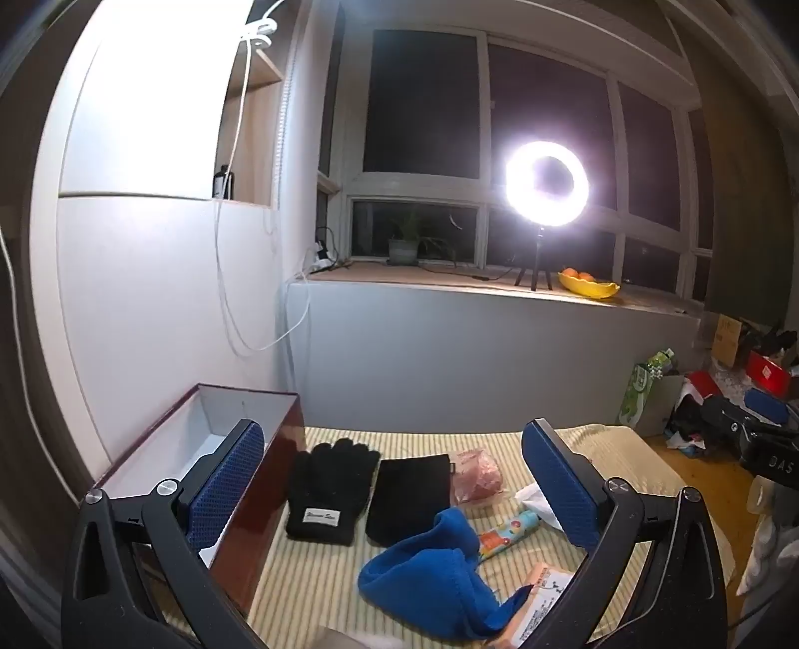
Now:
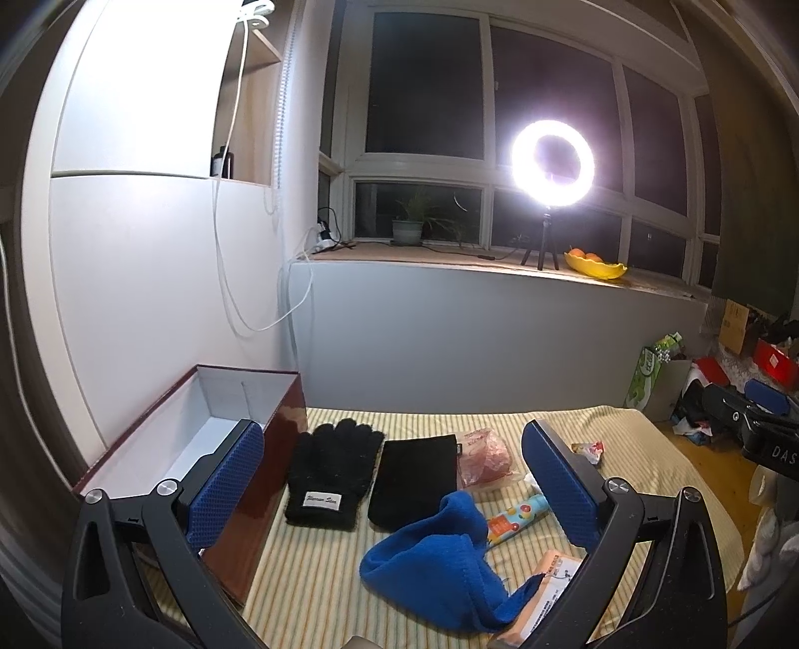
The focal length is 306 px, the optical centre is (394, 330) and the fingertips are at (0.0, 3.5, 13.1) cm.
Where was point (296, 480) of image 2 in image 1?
[296, 497]
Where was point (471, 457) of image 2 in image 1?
[463, 476]
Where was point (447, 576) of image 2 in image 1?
[440, 587]
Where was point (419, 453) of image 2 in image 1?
[414, 472]
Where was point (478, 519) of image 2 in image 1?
[470, 534]
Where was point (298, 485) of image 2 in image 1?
[298, 501]
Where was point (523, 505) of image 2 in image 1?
[514, 521]
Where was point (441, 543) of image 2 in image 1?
[435, 556]
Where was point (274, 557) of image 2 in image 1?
[275, 570]
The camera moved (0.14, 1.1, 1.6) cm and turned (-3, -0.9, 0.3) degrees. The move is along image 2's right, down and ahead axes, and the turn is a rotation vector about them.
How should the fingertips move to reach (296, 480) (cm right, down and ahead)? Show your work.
Same point in image 1: (296, 497)
Lens distortion: too large to triangulate
Estimated depth: about 30.4 cm
Right of the camera: about -11.0 cm
Down from the camera: about 17.0 cm
Offset = (right, down, depth) - fingertips = (-11.0, 17.0, 30.4) - (0.0, 3.5, 13.1) = (-11.0, 13.5, 17.3) cm
Between the fingers? no
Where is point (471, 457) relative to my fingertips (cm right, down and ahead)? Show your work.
Same point in image 1: (463, 476)
Lens distortion: too large to triangulate
Estimated depth: about 33.2 cm
Right of the camera: about 9.1 cm
Down from the camera: about 15.1 cm
Offset = (right, down, depth) - fingertips = (9.1, 15.1, 33.2) - (0.0, 3.5, 13.1) = (9.1, 11.6, 20.1) cm
Between the fingers? no
